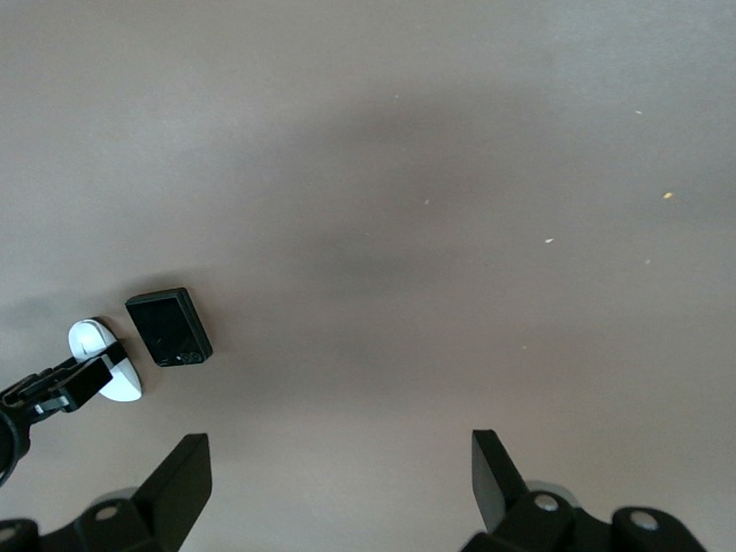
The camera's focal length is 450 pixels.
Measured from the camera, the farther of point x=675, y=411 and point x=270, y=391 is point x=270, y=391.
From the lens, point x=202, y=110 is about 373 mm away.
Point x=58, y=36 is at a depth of 380 mm.
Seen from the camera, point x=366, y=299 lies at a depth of 406 mm.
